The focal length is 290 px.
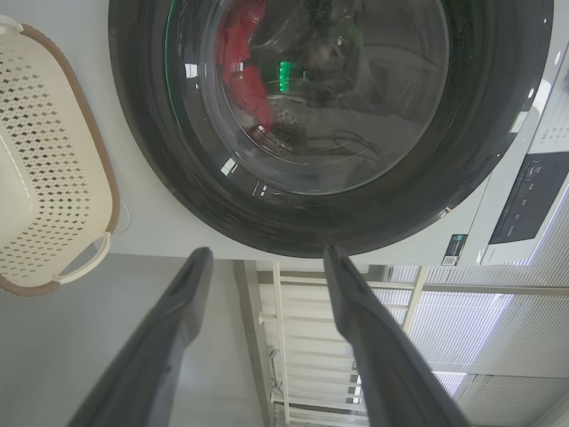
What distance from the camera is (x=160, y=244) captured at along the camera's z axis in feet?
1.58

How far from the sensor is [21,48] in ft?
1.05

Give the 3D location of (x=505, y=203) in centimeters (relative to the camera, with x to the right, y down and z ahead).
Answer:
(31.8, -1.5, 42.5)

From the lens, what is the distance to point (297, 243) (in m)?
0.45

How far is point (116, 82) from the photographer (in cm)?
34.9

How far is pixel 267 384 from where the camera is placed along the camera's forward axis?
2.02 meters

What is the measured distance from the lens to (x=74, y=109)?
383mm

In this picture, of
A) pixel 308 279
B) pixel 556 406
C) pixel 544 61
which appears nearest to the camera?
pixel 544 61

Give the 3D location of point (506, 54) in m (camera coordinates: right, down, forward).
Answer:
(0.222, -0.160, 0.297)

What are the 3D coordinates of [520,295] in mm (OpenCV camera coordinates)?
(1414, 493, 1733)

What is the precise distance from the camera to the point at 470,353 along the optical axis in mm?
1999

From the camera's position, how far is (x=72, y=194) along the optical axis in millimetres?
444

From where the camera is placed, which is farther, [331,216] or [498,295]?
[498,295]

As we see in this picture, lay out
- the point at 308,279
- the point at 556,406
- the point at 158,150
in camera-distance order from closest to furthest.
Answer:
1. the point at 158,150
2. the point at 308,279
3. the point at 556,406

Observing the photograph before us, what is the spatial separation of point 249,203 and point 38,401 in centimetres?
53.9

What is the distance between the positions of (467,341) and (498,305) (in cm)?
35.5

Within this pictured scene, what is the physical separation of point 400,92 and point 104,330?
0.78 m

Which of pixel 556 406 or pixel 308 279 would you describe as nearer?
pixel 308 279

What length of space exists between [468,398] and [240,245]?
8.988 ft

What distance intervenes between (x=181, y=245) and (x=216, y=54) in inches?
11.63

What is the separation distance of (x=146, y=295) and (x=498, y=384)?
261.5 cm

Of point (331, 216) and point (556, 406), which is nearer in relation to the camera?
point (331, 216)

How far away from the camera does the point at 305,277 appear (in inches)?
66.01
